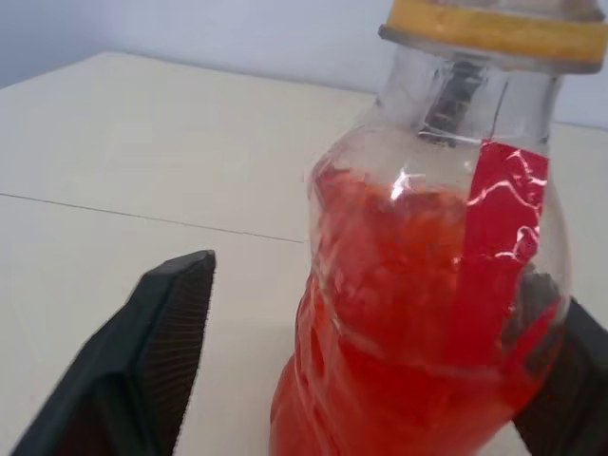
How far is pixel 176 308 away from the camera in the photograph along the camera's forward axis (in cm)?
7.2

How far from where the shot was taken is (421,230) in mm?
70

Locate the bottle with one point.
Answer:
(431,286)

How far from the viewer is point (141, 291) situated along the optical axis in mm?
71

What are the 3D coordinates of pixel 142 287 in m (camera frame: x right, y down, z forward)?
(-0.031, 0.011, 0.072)

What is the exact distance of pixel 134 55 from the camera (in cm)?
58.3

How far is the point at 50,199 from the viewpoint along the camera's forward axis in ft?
0.848

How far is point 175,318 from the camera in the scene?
0.234ft

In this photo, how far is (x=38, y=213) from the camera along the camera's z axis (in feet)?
0.804

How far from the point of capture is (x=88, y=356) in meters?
0.060

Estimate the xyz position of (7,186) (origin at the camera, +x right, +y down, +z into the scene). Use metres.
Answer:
(-0.212, -0.031, 0.265)

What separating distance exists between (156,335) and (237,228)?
0.197m
